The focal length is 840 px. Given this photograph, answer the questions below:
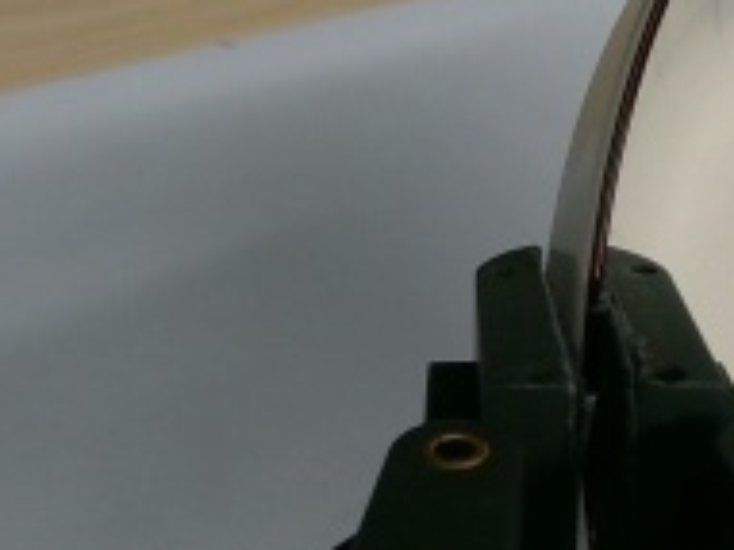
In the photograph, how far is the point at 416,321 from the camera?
271mm

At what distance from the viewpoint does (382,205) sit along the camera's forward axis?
0.945 ft

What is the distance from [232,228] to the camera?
26.3 cm

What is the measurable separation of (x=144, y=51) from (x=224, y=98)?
0.045 m

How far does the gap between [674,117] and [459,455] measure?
0.322ft

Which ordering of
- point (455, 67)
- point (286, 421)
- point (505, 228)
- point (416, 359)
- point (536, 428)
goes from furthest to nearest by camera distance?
1. point (455, 67)
2. point (505, 228)
3. point (416, 359)
4. point (286, 421)
5. point (536, 428)

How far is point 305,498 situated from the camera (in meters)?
0.232

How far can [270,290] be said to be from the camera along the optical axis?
0.850ft

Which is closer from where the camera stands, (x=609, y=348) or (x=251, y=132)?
(x=609, y=348)

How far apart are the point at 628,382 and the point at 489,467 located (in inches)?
0.69

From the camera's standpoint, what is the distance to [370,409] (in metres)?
0.252

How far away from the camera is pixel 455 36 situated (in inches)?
13.19

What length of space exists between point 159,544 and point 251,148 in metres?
0.127

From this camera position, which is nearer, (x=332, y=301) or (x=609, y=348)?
(x=609, y=348)

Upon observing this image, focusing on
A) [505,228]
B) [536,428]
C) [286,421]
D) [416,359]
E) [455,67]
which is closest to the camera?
[536,428]

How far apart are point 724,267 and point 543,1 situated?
0.796 ft

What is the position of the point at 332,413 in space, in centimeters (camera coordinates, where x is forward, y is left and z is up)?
(24.7, 0.9, -4.0)

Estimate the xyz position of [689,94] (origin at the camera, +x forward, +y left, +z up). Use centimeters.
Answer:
(14.6, -5.9, 3.3)

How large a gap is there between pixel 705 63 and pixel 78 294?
167 millimetres

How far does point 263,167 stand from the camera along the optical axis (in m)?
0.277

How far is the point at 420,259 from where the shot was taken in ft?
0.927

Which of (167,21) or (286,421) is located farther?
(167,21)

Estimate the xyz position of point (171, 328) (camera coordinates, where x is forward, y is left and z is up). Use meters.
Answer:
(0.239, 0.052, -0.015)
